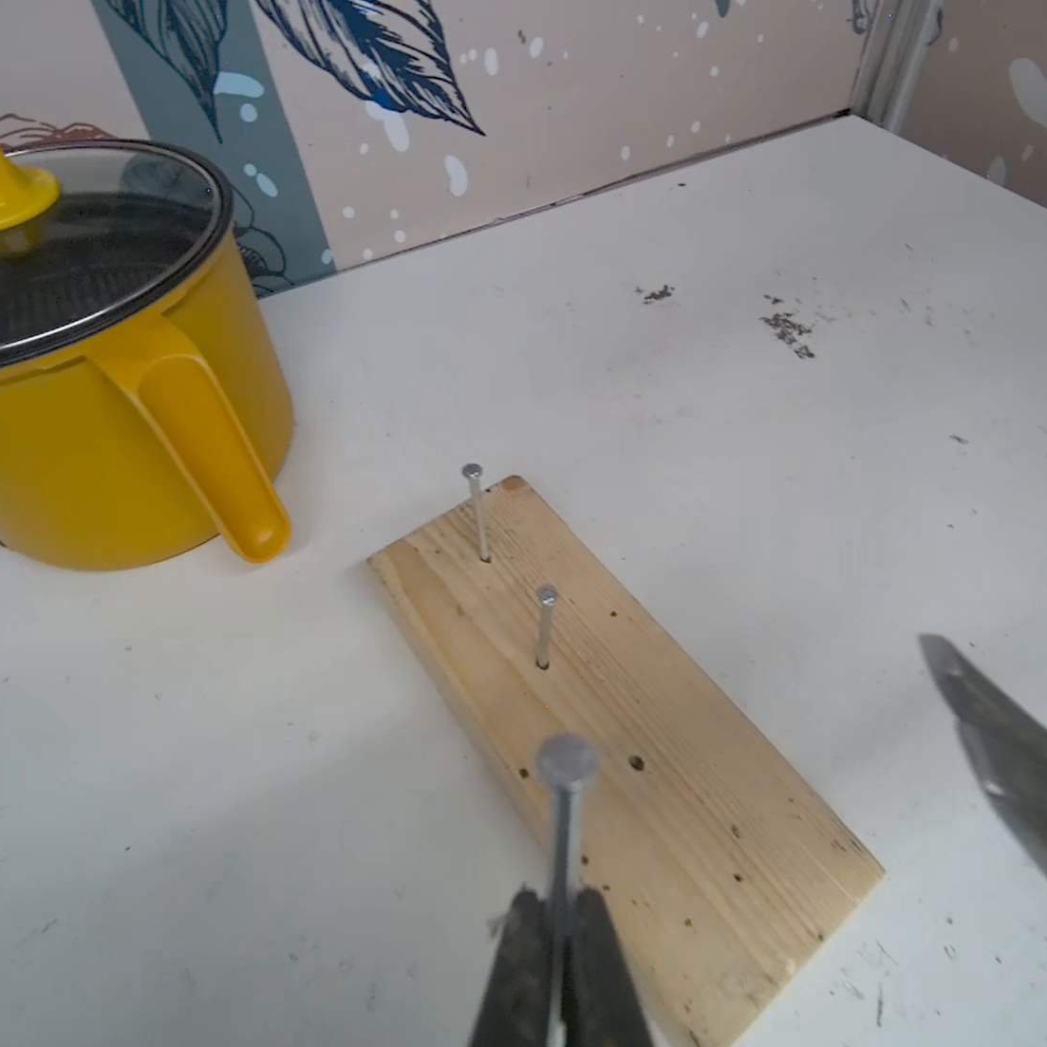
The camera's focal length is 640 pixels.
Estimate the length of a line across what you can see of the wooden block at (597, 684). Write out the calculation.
Physical span ≈ 18.8 cm
Edges: (486, 515), (790, 976)
Apparent span = √((790 − 486)² + (976 − 515)²) = 552 px
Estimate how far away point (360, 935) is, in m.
0.23
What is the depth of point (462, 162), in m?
0.51
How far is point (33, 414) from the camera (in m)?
0.23
